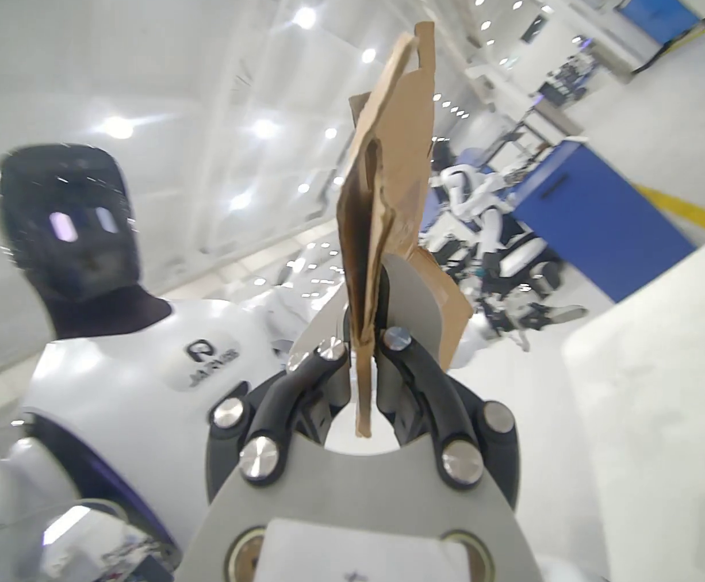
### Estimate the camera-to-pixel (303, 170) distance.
5.80 m.

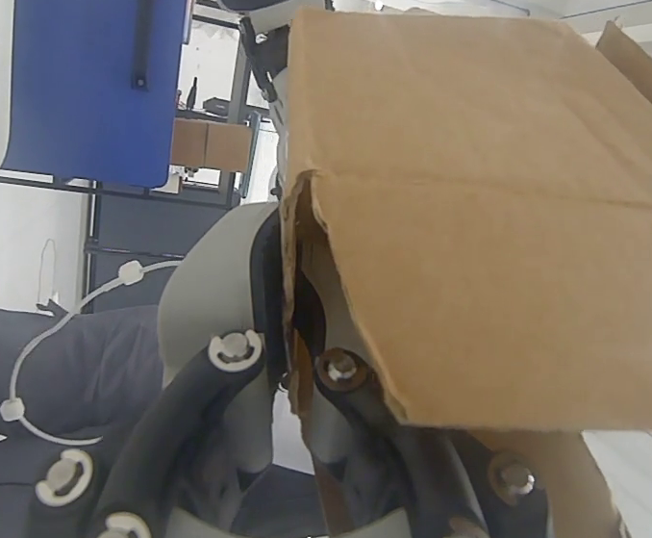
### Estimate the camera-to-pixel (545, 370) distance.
0.08 m.

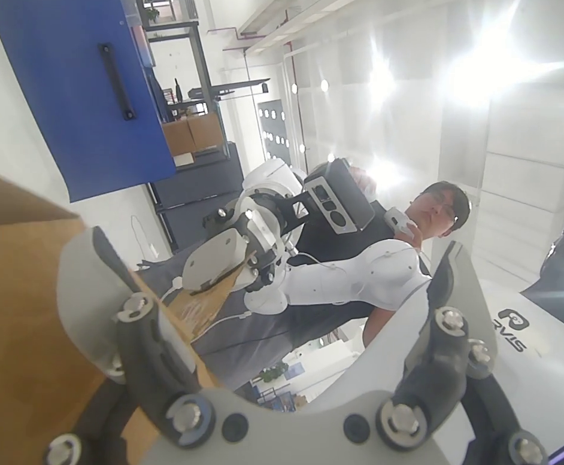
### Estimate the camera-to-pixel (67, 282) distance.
0.08 m.

